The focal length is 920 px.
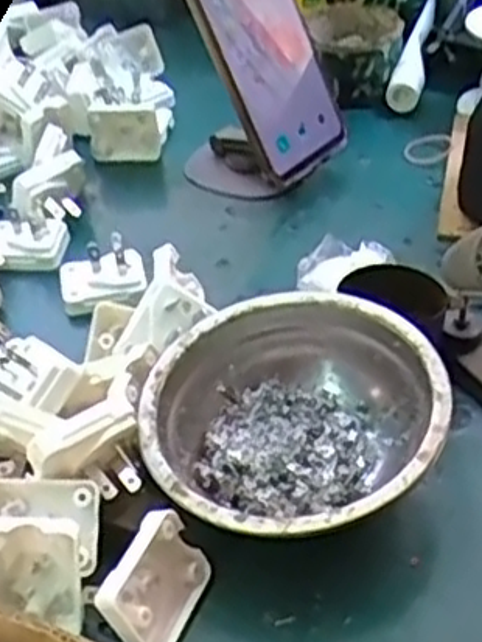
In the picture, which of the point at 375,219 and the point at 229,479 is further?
the point at 375,219

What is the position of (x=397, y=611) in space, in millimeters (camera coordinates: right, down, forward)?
(61, 114, 355)

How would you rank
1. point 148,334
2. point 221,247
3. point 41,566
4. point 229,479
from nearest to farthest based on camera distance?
point 41,566
point 229,479
point 148,334
point 221,247

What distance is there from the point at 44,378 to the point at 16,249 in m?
0.16

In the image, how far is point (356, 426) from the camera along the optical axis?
1.362ft

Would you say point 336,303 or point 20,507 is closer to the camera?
point 20,507

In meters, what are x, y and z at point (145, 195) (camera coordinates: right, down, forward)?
(-0.065, -0.085, 0.635)

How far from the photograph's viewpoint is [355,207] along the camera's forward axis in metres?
0.58

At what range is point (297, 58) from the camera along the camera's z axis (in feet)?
1.87

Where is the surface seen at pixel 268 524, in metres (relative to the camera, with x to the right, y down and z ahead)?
(0.010, 0.077, 0.344)

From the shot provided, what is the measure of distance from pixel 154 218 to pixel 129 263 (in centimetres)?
9.9

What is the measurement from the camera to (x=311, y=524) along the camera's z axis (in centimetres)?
34.3

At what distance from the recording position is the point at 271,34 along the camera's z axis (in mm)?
552

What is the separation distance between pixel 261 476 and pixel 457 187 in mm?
249

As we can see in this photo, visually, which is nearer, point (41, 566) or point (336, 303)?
point (41, 566)

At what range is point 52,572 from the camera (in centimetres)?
35.4

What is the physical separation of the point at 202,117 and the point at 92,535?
0.36 m

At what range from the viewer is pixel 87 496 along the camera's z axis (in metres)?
0.37

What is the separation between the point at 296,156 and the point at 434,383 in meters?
0.23

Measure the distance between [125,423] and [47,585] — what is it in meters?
0.07

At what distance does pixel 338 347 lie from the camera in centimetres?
42.8

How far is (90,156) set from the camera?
2.091 feet

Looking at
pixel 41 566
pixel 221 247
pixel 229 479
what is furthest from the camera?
pixel 221 247
